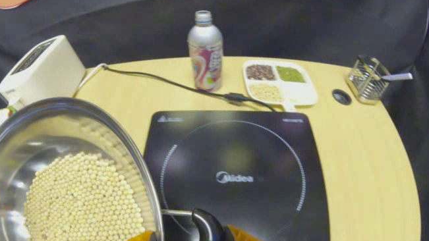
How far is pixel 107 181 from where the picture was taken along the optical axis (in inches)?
7.09

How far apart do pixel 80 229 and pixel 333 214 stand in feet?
1.132

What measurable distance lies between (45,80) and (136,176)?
1.252 ft

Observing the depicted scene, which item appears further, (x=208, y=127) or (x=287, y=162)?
(x=208, y=127)

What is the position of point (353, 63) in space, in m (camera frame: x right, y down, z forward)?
(0.513, -0.256, 0.632)

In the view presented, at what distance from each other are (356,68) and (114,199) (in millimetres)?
563

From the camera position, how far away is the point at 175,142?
320 mm

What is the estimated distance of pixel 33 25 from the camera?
430 millimetres

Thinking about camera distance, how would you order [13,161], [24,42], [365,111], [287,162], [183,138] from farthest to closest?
[24,42] > [365,111] > [183,138] > [287,162] > [13,161]

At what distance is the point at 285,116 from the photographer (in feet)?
1.138

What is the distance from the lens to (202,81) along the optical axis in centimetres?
43.8

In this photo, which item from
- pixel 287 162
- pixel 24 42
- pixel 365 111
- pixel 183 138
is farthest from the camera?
pixel 24 42

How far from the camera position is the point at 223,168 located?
0.934ft

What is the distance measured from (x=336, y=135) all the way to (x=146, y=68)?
0.490 m

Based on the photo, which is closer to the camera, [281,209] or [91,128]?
[91,128]

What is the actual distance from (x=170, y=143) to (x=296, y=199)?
0.205 m

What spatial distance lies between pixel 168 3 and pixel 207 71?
0.287 metres

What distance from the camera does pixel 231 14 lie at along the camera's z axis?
52.7cm

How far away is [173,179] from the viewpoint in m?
0.278

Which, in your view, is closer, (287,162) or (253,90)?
(287,162)

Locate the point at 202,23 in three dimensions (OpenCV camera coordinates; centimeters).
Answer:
(-1.5, -19.5, 33.8)

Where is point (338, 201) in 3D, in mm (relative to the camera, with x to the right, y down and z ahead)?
(207, 136, 280)

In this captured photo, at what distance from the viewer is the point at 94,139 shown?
0.184 m
